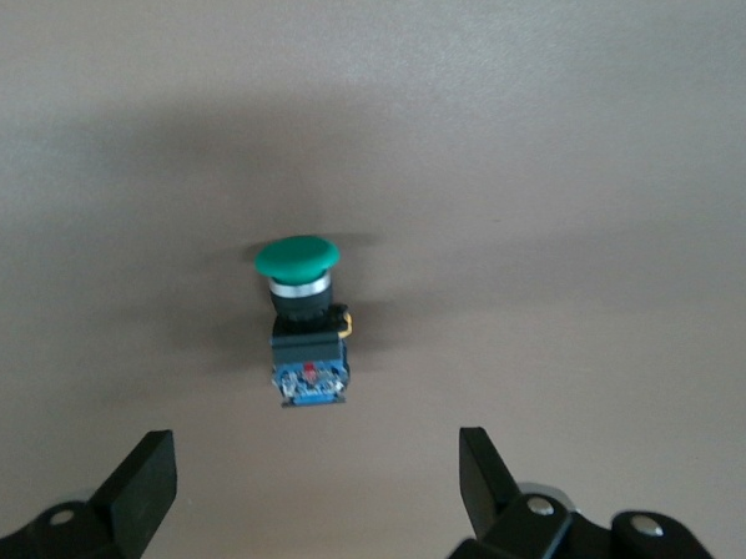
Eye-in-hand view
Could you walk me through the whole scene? A small device with a rounded green top, a silver ring and a dark and blue lower body rests on a plain greyish surface. Soft shadows spread around it, and two black gripper fingers reach in from the bottom corners. Nothing else is sitting on the surface.
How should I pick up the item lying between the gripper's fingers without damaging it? Hold it gently by its sides and avoid squeezing the wiring or pressing on the top.
Depth to the button located at <303, 322>, please. Give it in centimetres. A rough figure will do. Just the number. 22
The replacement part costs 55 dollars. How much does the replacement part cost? It costs 55 dollars.
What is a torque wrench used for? It is used to tighten bolts or nuts to a specific torque.
Which way, up or down in the wrist camera picture, should the jaws move so they point straight at the button located at <303, 322>? up
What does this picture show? It shows a green-topped push button device on a plain grey-beige surface, with a black gripper's fingers at the lower edge.
